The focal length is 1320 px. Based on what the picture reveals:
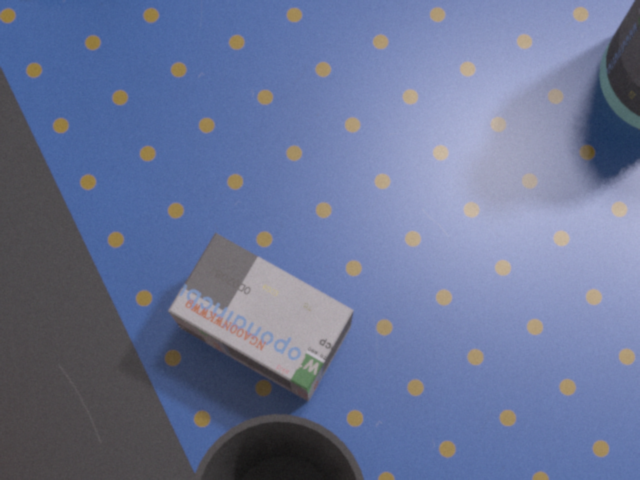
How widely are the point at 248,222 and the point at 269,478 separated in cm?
12.3

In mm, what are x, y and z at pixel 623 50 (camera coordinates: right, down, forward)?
(140, -87, 606)

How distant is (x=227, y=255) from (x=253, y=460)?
97 millimetres

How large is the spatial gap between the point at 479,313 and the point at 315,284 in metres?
0.080

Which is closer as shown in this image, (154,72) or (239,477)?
(239,477)

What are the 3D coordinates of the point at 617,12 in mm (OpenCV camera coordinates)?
(150, -114, 663)

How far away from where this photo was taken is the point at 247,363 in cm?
60.8

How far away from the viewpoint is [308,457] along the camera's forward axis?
60.1 cm

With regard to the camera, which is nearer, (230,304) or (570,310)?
(230,304)

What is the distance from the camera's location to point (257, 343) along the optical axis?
57.4cm

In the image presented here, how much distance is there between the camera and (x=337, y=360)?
24.69 inches

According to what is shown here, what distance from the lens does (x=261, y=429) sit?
556 millimetres

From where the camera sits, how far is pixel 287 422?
54.7cm

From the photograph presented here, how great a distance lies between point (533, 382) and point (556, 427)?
0.077 ft

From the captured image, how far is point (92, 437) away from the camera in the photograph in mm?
620

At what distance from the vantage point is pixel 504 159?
648mm

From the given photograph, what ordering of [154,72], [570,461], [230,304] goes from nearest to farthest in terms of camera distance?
[230,304] → [570,461] → [154,72]
